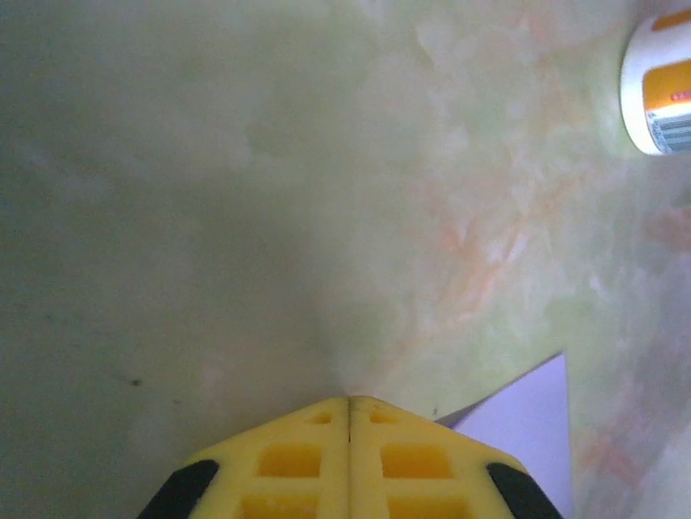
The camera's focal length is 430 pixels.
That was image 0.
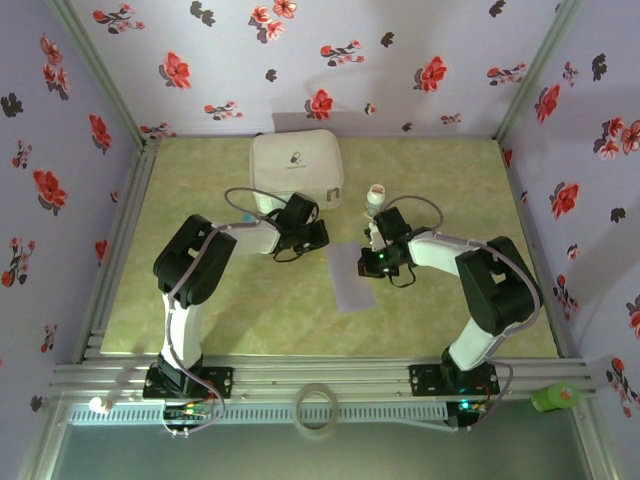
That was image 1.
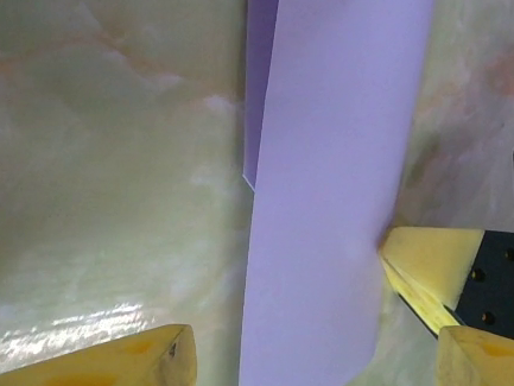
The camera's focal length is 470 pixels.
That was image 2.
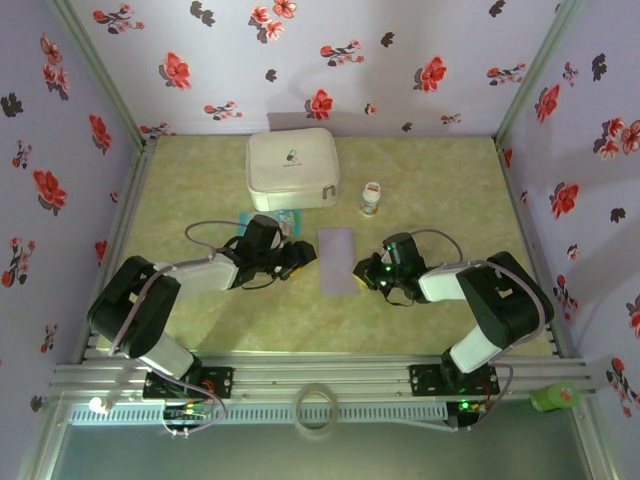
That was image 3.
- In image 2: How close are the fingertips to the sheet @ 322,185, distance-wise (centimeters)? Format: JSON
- {"answer_cm": 8.7}
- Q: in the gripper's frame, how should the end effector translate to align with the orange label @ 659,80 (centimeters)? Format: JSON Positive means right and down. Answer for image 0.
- {"right_cm": 10.1, "down_cm": -5.6}
